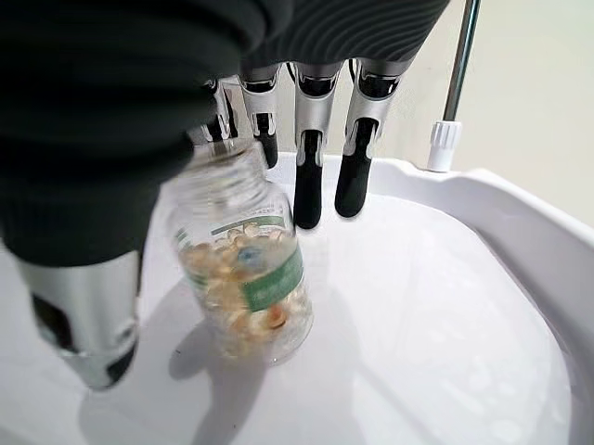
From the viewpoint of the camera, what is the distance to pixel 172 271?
0.24 metres

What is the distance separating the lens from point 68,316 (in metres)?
0.06

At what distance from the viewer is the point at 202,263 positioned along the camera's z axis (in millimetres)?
119
